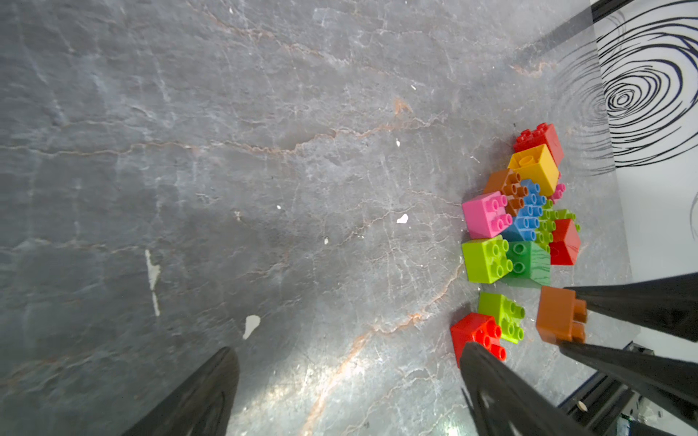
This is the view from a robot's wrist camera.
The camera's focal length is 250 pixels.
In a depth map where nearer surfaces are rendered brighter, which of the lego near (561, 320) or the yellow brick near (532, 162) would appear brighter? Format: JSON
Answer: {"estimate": "the lego"}
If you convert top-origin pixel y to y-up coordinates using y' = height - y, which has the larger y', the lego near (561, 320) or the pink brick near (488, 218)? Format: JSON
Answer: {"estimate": "the pink brick"}
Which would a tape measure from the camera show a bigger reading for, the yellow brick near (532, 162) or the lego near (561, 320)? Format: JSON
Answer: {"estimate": "the yellow brick"}
